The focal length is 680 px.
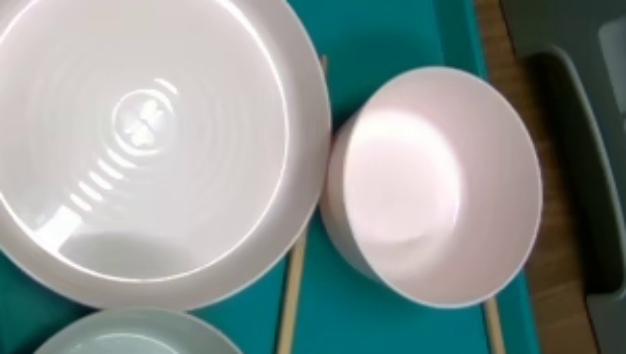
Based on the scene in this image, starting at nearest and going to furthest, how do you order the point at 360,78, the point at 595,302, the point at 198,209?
the point at 198,209 < the point at 360,78 < the point at 595,302

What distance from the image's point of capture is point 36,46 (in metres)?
0.303

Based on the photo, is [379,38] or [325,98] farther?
[379,38]

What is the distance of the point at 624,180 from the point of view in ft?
1.359

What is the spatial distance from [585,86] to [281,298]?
0.219 m

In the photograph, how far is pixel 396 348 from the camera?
38.3 centimetres

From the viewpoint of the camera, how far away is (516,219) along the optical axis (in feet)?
1.253

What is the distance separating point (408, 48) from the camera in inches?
16.15

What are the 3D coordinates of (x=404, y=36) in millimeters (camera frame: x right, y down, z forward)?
(50, -80, 410)

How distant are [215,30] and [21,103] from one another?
10.5 centimetres

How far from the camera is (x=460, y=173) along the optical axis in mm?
399

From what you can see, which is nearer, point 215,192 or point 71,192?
point 71,192

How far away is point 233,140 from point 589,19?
21.8 cm

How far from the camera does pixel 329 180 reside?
1.117 feet

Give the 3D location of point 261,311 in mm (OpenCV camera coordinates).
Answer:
(-28, 69, 347)

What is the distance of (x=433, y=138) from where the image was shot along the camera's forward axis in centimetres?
38.9

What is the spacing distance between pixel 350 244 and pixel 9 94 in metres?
0.176

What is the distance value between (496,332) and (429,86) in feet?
0.499

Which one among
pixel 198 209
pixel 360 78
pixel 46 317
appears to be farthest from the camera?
pixel 360 78

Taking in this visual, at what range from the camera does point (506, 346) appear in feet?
1.354

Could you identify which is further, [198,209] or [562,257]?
[562,257]

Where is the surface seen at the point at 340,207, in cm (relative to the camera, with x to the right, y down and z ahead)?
(1.1, 1.5, 32.7)

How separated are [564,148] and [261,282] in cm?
21.9
